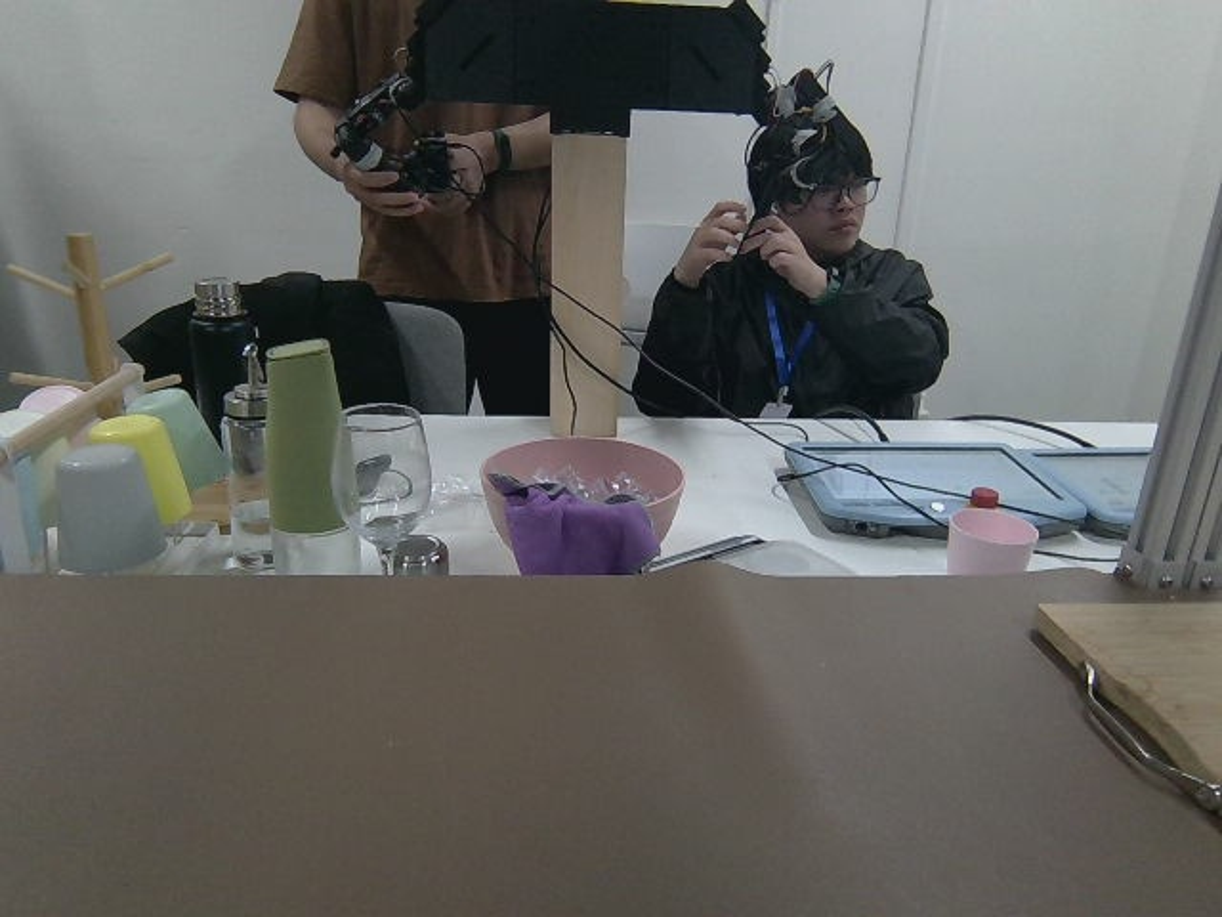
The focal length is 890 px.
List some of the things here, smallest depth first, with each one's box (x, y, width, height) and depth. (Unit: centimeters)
wooden cutting board: [1037, 602, 185, 179]; 52.9 cm
clear wine glass: [332, 403, 100, 172]; 65.8 cm
gray cup: [55, 443, 111, 130]; 66.2 cm
yellow cup: [88, 415, 103, 110]; 72.5 cm
purple cloth: [506, 485, 155, 90]; 75.6 cm
pink cup: [19, 384, 78, 63]; 77.6 cm
pink cup: [947, 506, 92, 69]; 77.9 cm
clear glass bottle: [221, 344, 52, 227]; 79.7 cm
green cup: [126, 388, 101, 105]; 81.7 cm
pink bowl: [481, 437, 204, 109]; 93.4 cm
black thermos bottle: [189, 277, 67, 164]; 98.9 cm

